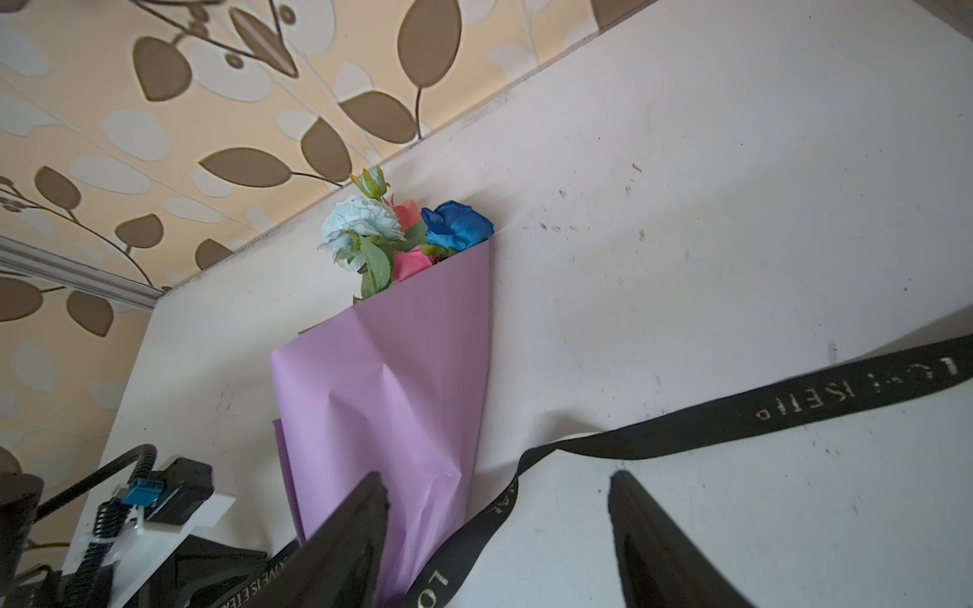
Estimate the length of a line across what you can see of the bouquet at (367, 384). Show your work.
Physical size ~ 15.6 cm
Endpoints: (271, 369), (483, 403)
Size in the image = sqrt((483 - 271)**2 + (403 - 369)**2) = 215 px
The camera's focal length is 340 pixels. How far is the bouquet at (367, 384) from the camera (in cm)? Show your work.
Depth = focal length * physical size / size in the image = 340 * 15.6 / 215 = 24.7 cm
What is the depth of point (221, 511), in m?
0.263
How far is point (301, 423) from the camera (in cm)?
22.0
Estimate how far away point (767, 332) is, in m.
0.227
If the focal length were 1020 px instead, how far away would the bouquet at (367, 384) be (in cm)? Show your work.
Depth = focal length * physical size / size in the image = 1020 * 15.6 / 215 = 74.0 cm
